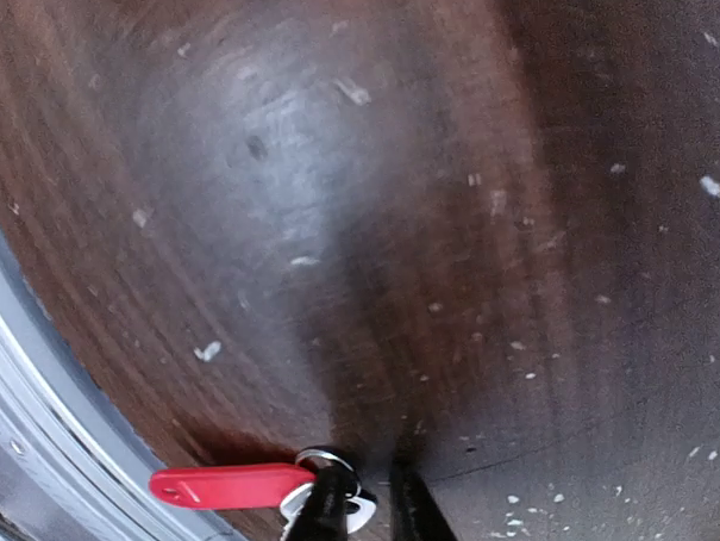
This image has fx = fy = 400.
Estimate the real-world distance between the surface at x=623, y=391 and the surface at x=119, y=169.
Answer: 10.9 cm
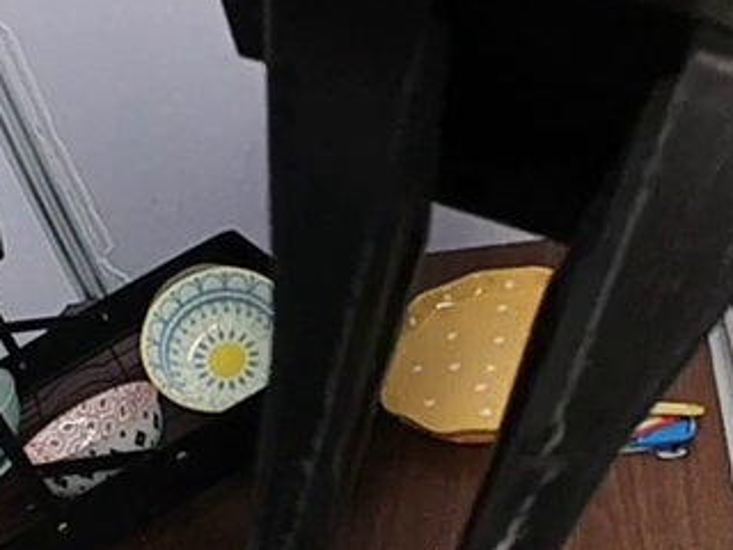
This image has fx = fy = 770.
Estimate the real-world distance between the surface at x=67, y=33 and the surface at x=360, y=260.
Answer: 81.1 cm
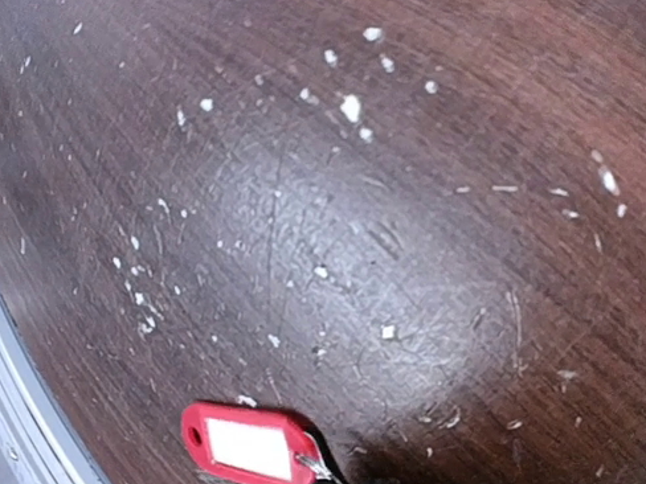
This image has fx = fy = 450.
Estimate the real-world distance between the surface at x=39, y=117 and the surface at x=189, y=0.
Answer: 9.8 cm
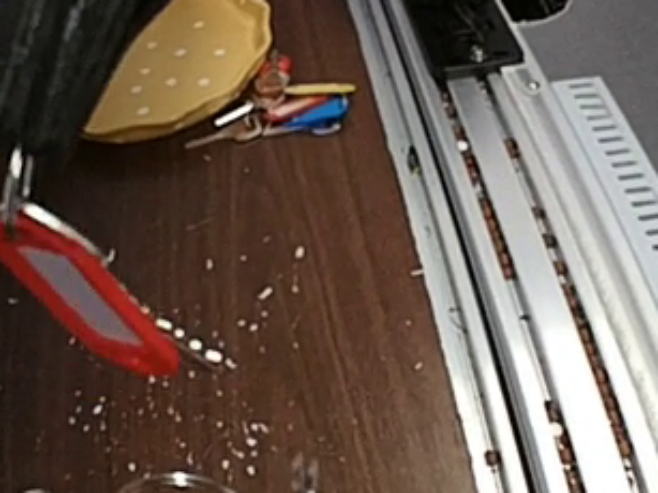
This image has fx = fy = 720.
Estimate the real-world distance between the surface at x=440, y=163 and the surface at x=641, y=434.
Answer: 20.8 cm
